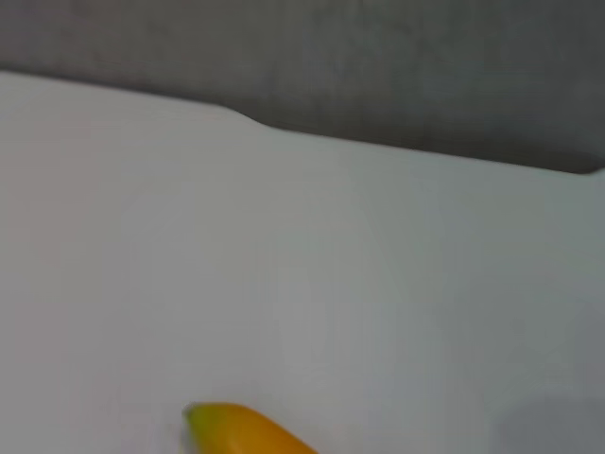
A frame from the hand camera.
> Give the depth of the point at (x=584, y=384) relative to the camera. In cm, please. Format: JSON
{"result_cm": 37.8}
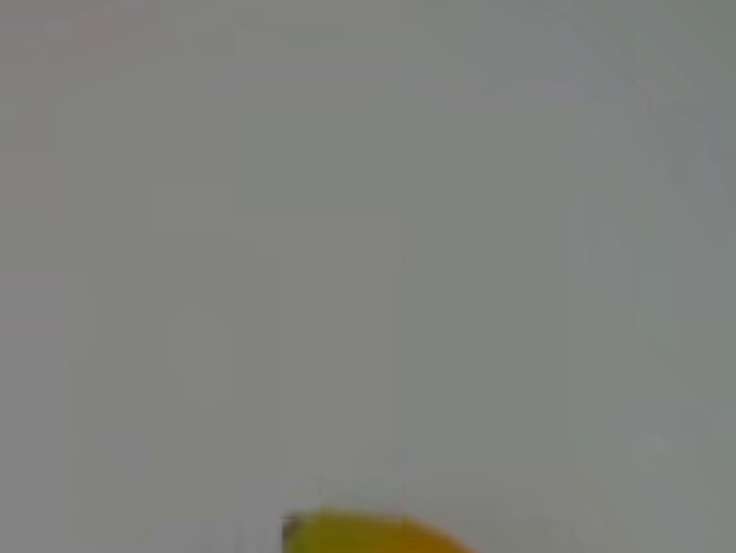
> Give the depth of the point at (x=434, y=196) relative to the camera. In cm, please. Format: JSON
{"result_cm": 35.5}
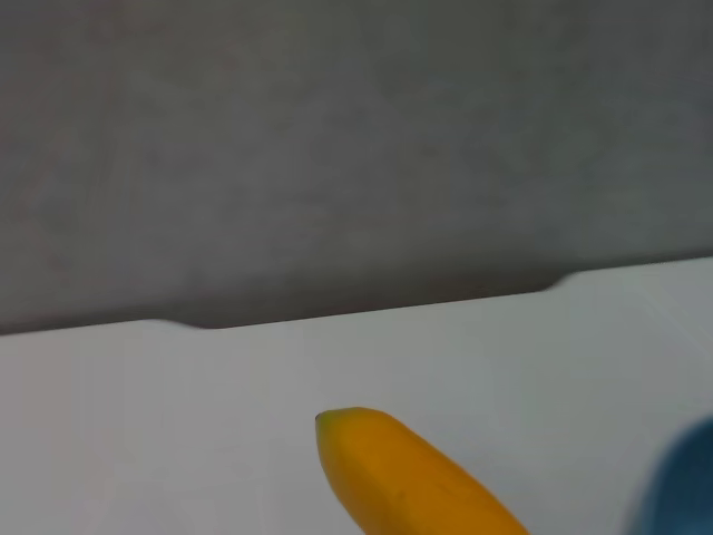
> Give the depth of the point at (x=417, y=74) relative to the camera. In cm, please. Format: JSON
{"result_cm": 51.5}
